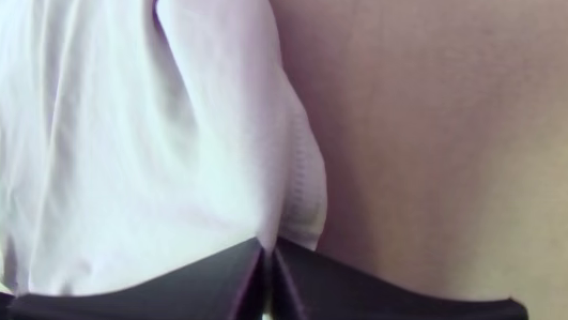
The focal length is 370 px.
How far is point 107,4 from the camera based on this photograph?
0.187 meters

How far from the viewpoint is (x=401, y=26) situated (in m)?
0.128

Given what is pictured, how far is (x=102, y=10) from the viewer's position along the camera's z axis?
7.70 inches

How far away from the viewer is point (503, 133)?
117 mm

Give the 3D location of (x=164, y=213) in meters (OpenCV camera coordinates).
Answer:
(-0.065, 0.030, 0.193)

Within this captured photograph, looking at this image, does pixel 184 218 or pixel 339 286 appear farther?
pixel 184 218

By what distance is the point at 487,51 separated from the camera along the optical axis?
0.114 metres

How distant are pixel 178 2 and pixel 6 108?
301 millimetres

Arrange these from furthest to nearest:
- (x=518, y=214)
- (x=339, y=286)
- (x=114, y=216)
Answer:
(x=114, y=216) > (x=518, y=214) > (x=339, y=286)

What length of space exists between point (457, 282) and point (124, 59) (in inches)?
7.88

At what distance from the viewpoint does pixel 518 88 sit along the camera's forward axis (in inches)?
4.39

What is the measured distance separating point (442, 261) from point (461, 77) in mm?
73

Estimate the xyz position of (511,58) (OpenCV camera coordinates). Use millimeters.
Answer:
(82, -36, 110)

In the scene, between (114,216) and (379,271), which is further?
(114,216)

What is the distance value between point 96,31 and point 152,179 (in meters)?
0.102

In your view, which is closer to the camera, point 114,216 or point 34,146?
point 114,216

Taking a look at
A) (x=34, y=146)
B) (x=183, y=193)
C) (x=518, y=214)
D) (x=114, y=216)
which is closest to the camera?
(x=518, y=214)

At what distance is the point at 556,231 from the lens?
0.112 metres

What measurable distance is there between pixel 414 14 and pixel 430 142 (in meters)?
0.049

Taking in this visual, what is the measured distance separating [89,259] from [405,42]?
25.6 centimetres

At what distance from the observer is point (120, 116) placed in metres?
0.199

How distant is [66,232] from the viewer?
256mm

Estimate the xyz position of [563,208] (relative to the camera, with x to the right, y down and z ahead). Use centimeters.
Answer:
(10.6, 1.9, 10.9)
